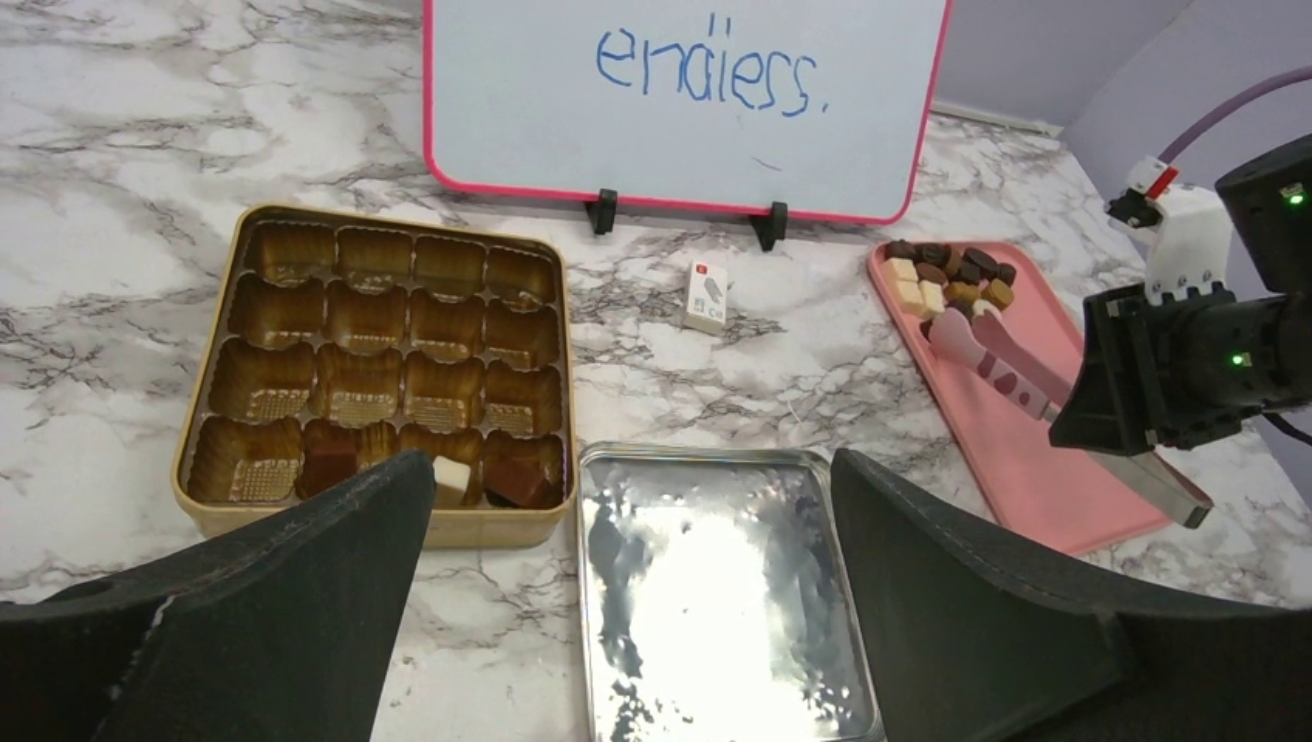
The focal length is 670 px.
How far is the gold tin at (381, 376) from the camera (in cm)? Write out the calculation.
Physical span ≈ 18.0 cm
Opposite edges: (204, 368), (571, 386)
Span in pixels = √((571 - 204)² + (386 - 368)²) = 367 px
Depth = focal length · physical span / span in pixels = 670 · 18.0 / 367 = 32.9 cm
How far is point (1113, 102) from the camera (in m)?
0.879
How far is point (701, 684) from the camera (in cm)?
37.3
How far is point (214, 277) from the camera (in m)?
0.398
